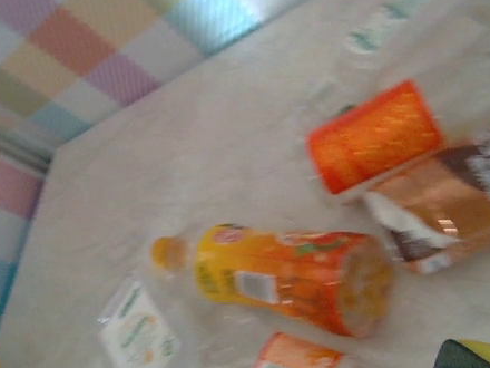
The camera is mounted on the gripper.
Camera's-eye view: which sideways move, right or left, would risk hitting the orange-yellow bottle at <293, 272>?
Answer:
Right
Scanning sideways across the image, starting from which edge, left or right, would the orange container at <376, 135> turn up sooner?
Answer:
Right
